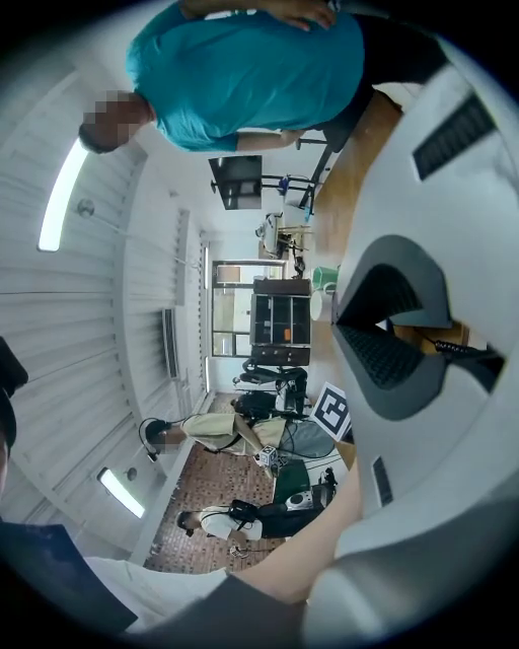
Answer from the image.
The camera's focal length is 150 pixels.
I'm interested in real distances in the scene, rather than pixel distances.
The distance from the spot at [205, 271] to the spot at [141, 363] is 3.03 meters.
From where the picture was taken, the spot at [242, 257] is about 4.26 meters away.
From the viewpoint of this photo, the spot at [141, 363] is 2.21 meters away.
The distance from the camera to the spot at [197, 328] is 4.32 meters.
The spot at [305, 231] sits 3.05 meters from the camera.
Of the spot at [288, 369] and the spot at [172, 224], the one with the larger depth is the spot at [172, 224].
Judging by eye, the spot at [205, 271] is 4.21 meters from the camera.
